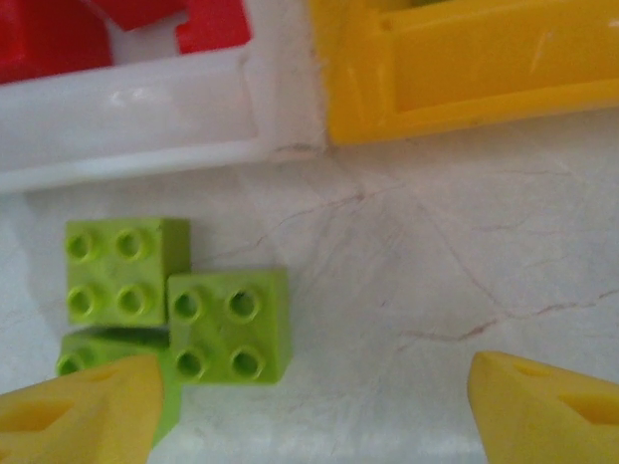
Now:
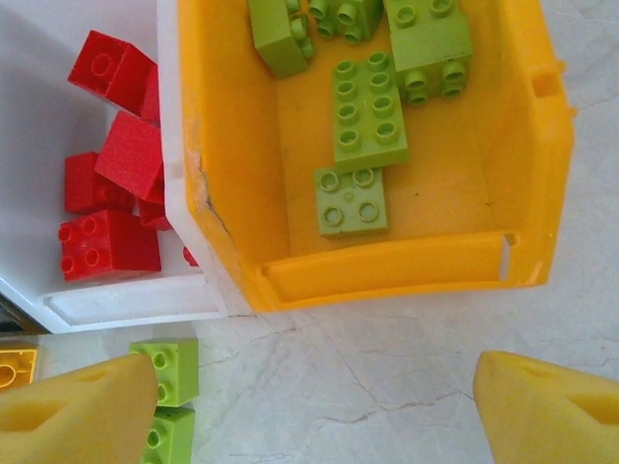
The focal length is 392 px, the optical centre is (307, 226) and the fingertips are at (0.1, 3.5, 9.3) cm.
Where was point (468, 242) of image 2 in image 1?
out of view
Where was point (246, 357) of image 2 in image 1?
[276, 245]
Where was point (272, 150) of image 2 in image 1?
out of view
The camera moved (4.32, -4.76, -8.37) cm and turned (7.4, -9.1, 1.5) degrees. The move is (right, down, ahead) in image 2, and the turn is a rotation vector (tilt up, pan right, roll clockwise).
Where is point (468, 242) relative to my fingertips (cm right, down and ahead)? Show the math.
Match in image 1: out of view, so can't triangulate
Depth ≈ 14.1 cm
Right of the camera = (x − centre x) × depth ÷ focal length = (468 − 307) × 14.1 ÷ 392 = 5.8 cm
Down from the camera = (y − centre y) × depth ÷ focal length = (242 − 226) × 14.1 ÷ 392 = 0.6 cm
From the fingertips = (right, down, depth) − fingertips = (5.8, 0.6, 14.1) − (0.1, 3.5, 9.3) = (5.7, -2.9, 4.8) cm
Between the fingers? no
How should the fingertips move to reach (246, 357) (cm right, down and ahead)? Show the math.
Match in image 1: (276, 245)
Lens distortion: small
Without the rotation = (276, 245) rotated by (-7.4, 9.1, -1.5) degrees = (340, 296)
Shift in x = 340 − 246 = 94 px
Pixels from centre = 340 − 307 = 33 px
Depth = (focal length × move right − pixels from centre × move ahead) ÷ shift = (392 × 4.32 − 33 × (-8.37)) ÷ 94 = (1693.44 − (-276.21)) ÷ 94 = 1969.65 ÷ 94 = 21.0 cm
Right of the camera = (x − centre x) × depth ÷ focal length = (246 − 307) × 21.0 ÷ 392 = -3.3 cm
Down from the camera = (y − centre y) × depth ÷ focal length = (357 − 226) × 21.0 ÷ 392 = 7.0 cm
From the fingertips = (right, down, depth) − fingertips = (-3.3, 7.0, 21.0) − (0.1, 3.5, 9.3) = (-3.4, 3.5, 11.7) cm
Between the fingers? no
